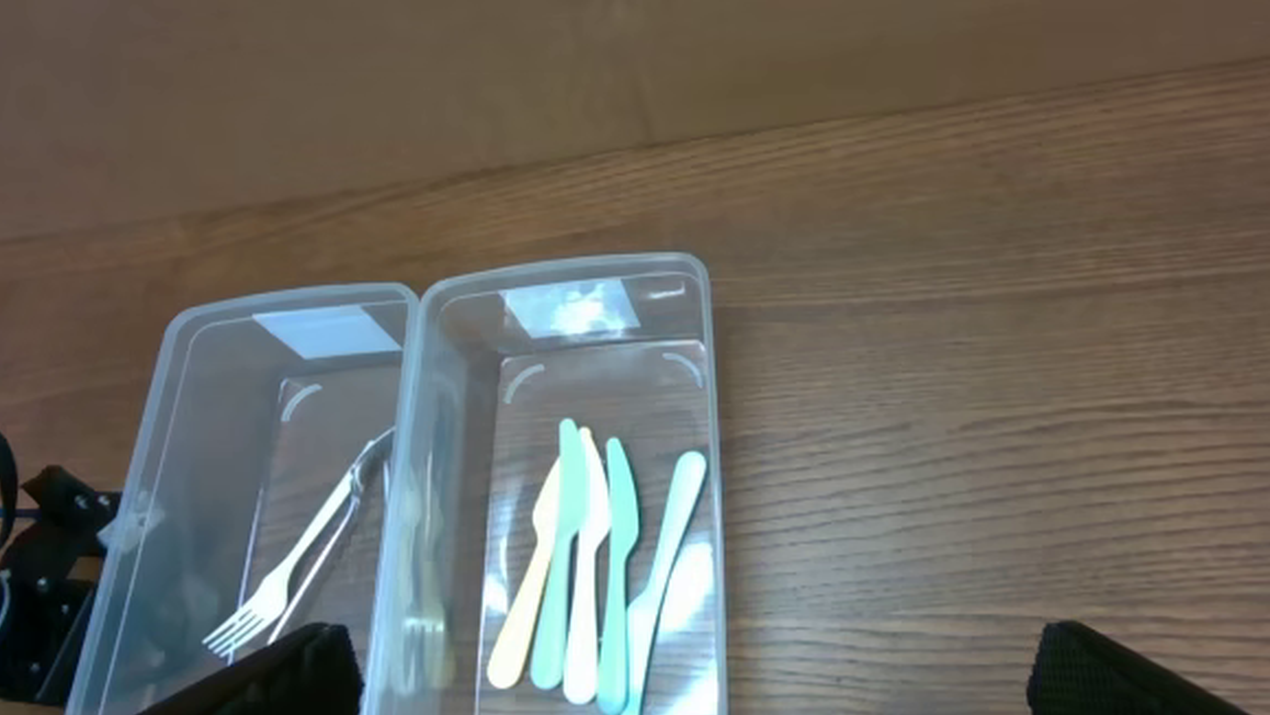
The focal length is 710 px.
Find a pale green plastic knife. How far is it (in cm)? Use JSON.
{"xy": [551, 632], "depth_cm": 45.3}
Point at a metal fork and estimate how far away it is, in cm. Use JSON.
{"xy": [259, 613], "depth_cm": 49.6}
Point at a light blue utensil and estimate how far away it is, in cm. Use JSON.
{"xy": [643, 610], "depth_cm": 44.6}
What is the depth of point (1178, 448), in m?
0.44
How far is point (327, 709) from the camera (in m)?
0.09
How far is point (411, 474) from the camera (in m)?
0.42
